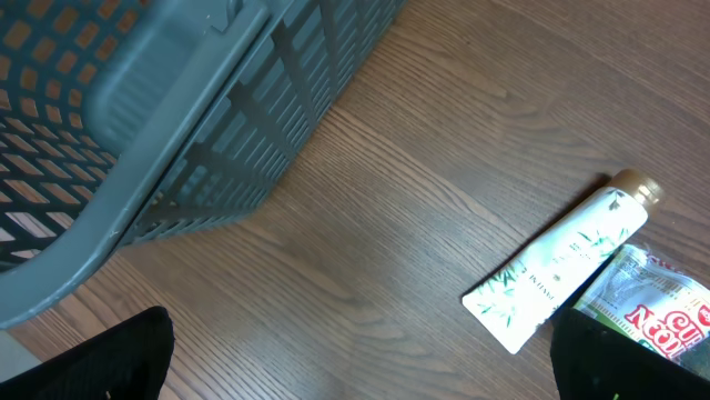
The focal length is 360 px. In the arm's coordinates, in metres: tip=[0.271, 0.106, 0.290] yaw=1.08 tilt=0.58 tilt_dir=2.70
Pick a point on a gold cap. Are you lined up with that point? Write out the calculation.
Gold cap: at (632, 181)
Where the gripper would land: (363, 265)
Gap right in the picture ≈ 0.262 m
Gap up in the picture ≈ 0.087 m
Picture right, in the arm's axes = (cos(yaw), sin(yaw)) = (cos(1.08), sin(1.08)) = (0.471, 0.882)
Picture up, in the arm's axes = (-sin(yaw), cos(yaw)) = (-0.882, 0.471)
Move = gap right * picture right + gap up * picture up = 0.262 * (0.471, 0.882) + 0.087 * (-0.882, 0.471) = (0.047, 0.272) m
New position = tip + move = (0.271, 0.106) + (0.047, 0.272) = (0.318, 0.378) m
Distance to move = sqrt(0.047^2 + 0.272^2) = 0.276 m
Lined up (within 0.02 m)? 0.276 >= 0.02, so no
